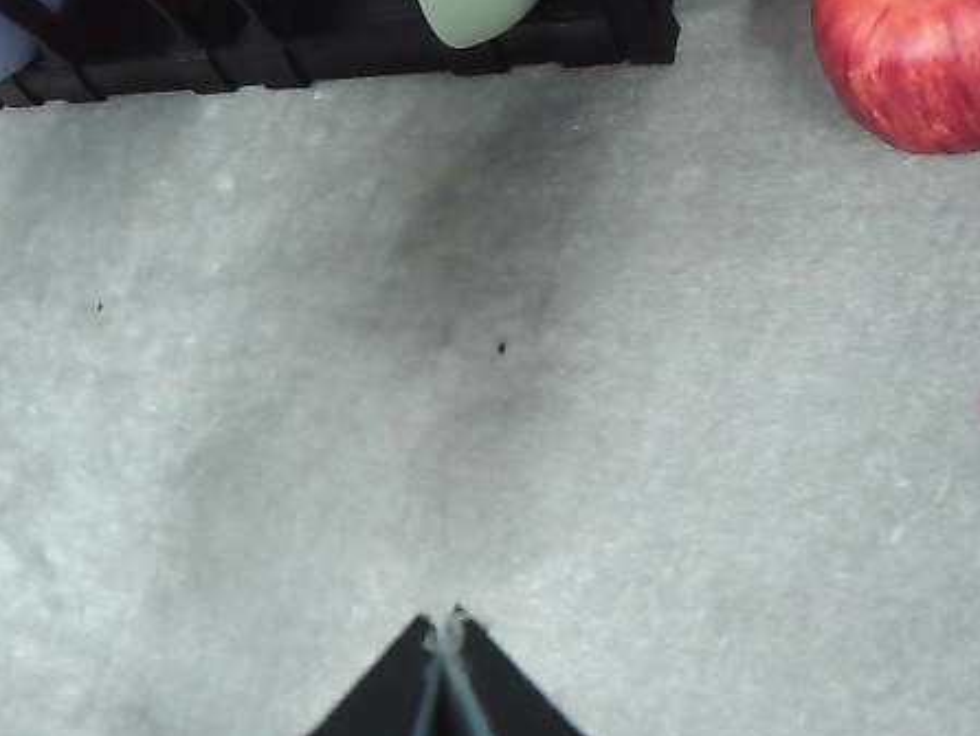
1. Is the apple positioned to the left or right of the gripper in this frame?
right
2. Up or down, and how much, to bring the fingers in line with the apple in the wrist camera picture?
up by 0.079 m
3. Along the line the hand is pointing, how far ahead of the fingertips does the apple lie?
0.155 m
